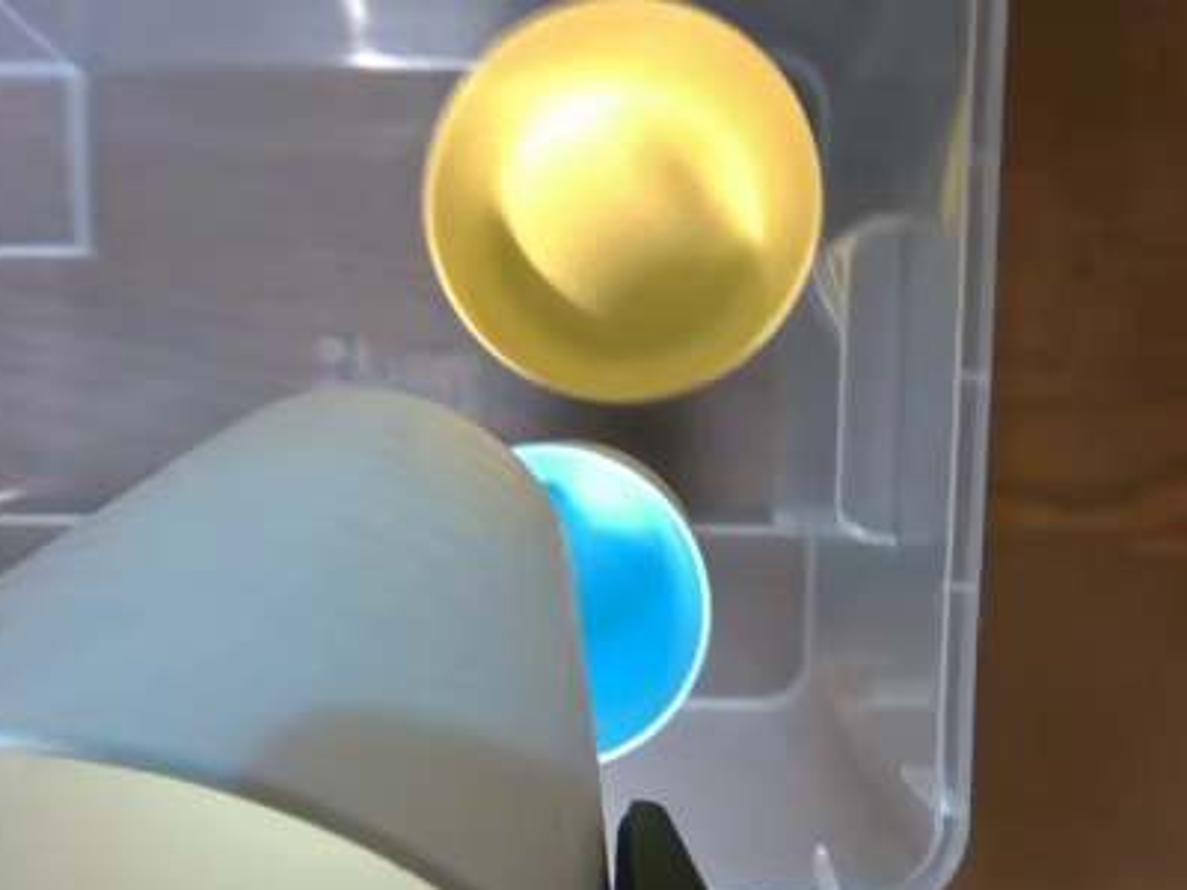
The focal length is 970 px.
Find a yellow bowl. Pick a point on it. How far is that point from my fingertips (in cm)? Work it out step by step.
Where the fingertips would meet: at (585, 883), depth ≈ 9.5 cm
Yellow bowl: at (618, 164), depth ≈ 32.4 cm
Ahead = object depth - fingertip depth = 32.4 - 9.5 = 22.9 cm
Right of the fingertips ≈ 1.1 cm
Down from the fingertips ≈ -15.8 cm
Total distance = √(ahead² + right² + down²) = √(22.9² + 1.1² + (-15.8)²) = 27.8 cm
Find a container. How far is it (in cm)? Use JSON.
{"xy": [34, 238], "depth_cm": 37.0}
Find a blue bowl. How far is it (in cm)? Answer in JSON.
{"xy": [651, 624], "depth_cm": 22.4}
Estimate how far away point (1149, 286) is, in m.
0.349
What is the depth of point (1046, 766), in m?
0.370
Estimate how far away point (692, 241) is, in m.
0.332
